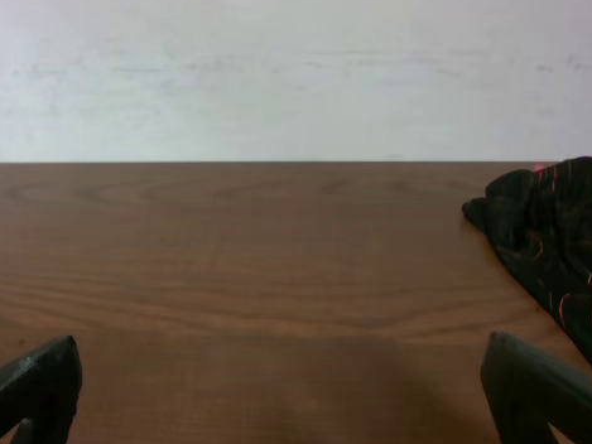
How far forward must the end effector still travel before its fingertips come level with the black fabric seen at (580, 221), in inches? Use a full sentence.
The approach depth from the fingertips to the black fabric seen at (580, 221) is about 12.0in.
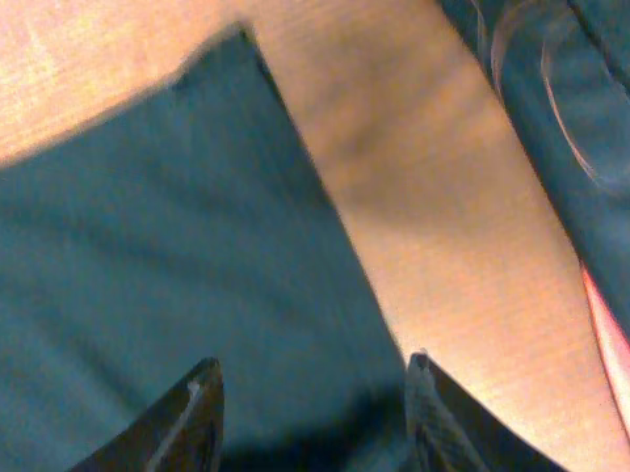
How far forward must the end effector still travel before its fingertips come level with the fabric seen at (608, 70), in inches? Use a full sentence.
The approach depth from the fingertips to the fabric seen at (608, 70) is about 4.7in.
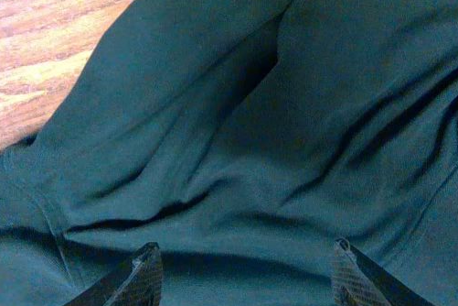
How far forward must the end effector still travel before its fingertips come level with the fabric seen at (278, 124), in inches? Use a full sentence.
The approach depth from the fingertips to the fabric seen at (278, 124) is about 5.3in.
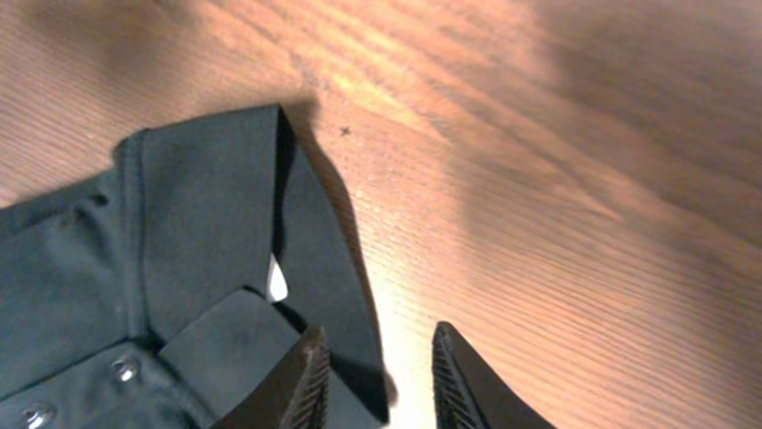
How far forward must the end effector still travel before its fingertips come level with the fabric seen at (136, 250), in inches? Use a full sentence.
The approach depth from the fingertips to the fabric seen at (136, 250) is about 4.2in.
